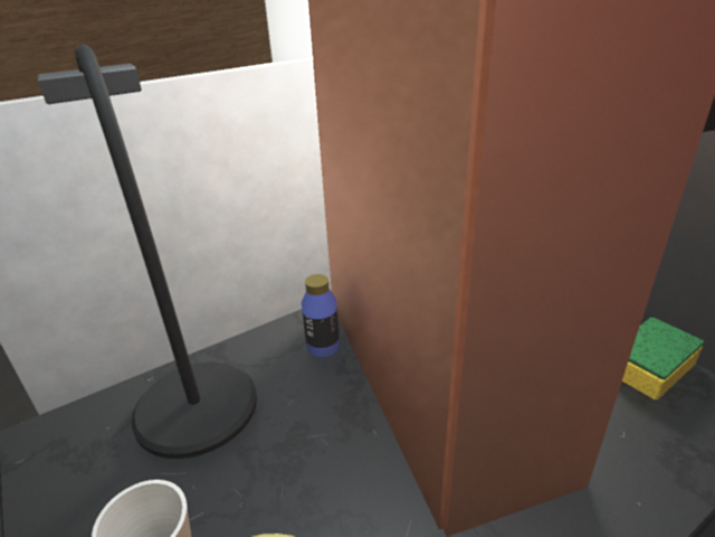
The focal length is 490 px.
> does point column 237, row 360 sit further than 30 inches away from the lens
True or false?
False.
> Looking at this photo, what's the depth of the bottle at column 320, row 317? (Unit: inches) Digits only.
24.6
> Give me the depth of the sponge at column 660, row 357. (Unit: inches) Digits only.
22.7
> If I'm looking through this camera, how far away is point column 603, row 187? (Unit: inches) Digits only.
11.7
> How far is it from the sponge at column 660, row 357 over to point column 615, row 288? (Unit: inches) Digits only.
11.9
